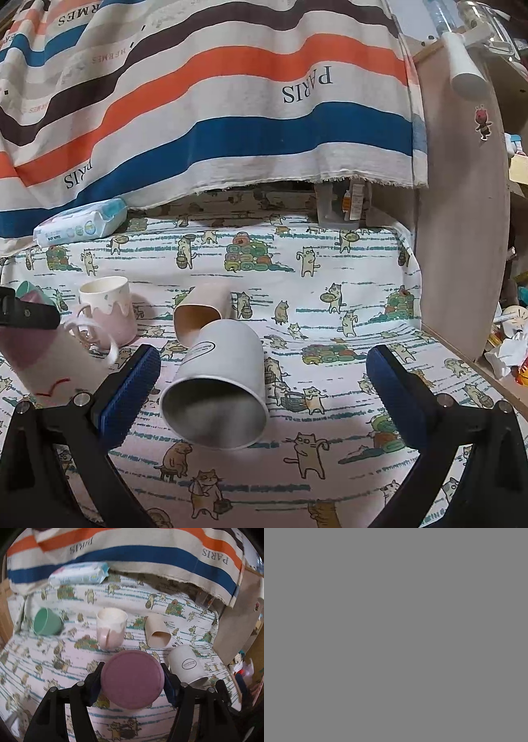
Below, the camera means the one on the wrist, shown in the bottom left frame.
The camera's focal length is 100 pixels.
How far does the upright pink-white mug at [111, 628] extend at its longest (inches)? 5.0 inches
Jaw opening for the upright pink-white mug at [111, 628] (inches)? 3.0 inches
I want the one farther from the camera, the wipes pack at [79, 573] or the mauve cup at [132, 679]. the wipes pack
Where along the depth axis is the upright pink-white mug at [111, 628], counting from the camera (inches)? 9.5 inches
